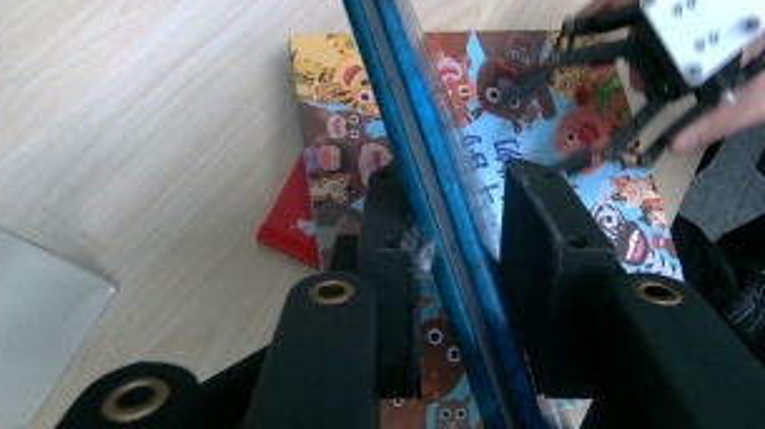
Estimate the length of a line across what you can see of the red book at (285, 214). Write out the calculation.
Actual size ≈ 2.8 cm
Endpoints: (266, 217), (311, 211)
Size in the image = √((311 − 266)² + (217 − 211)²) = 45 px
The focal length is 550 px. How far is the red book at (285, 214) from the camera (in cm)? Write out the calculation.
Distance = focal length × actual size ÷ size in the image = 550 × 2.8 ÷ 45 = 34.2 cm
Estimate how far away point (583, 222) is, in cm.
8.3
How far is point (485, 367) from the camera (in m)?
0.080
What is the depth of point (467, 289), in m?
0.083
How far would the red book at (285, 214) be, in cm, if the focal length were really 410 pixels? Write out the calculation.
Distance = focal length × actual size ÷ size in the image = 410 × 2.8 ÷ 45 = 25.5 cm
